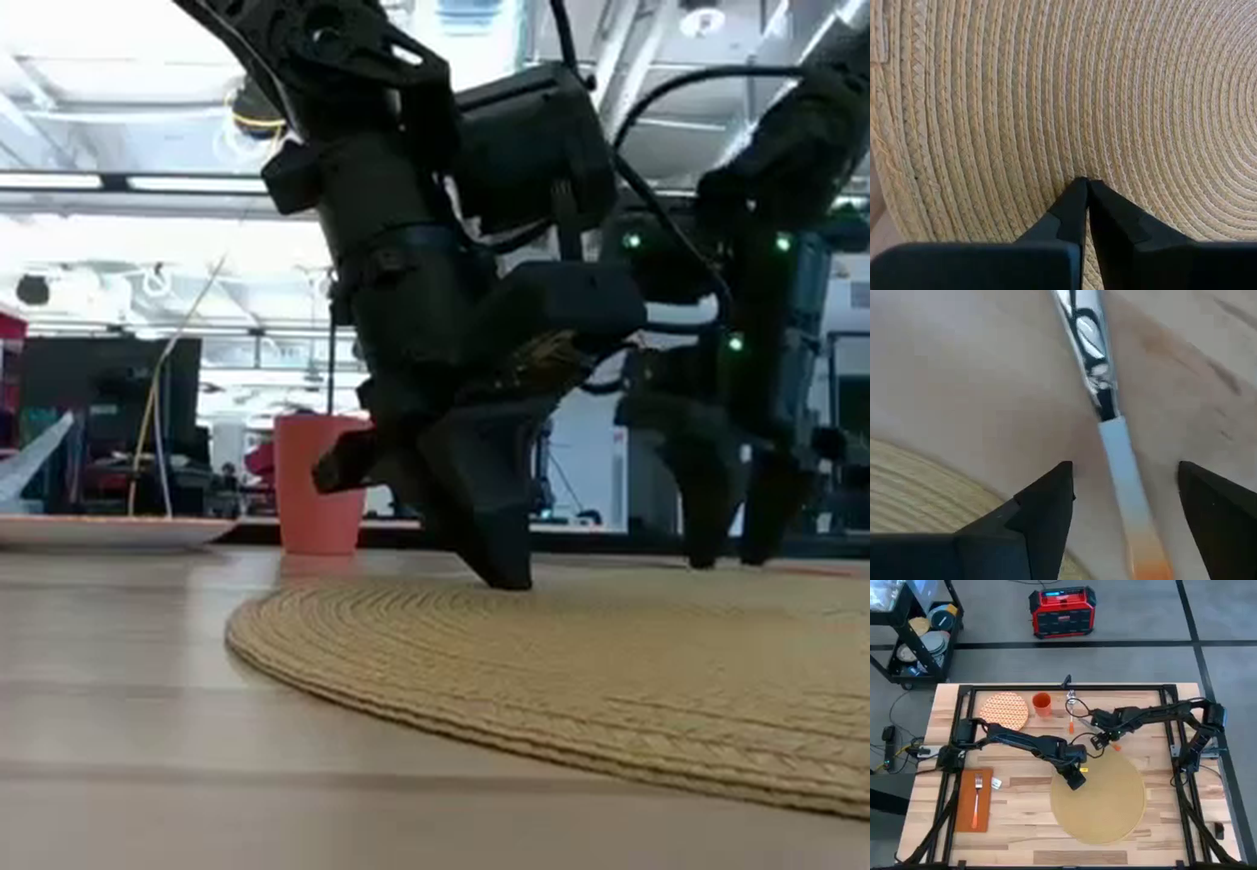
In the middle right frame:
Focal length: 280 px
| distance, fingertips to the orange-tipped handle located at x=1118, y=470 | 0.6cm |
